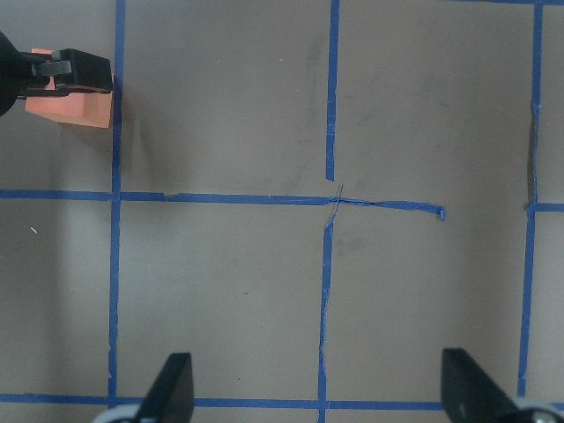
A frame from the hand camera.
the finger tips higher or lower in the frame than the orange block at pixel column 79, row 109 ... lower
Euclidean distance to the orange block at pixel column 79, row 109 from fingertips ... 366 millimeters
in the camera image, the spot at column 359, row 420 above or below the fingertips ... below
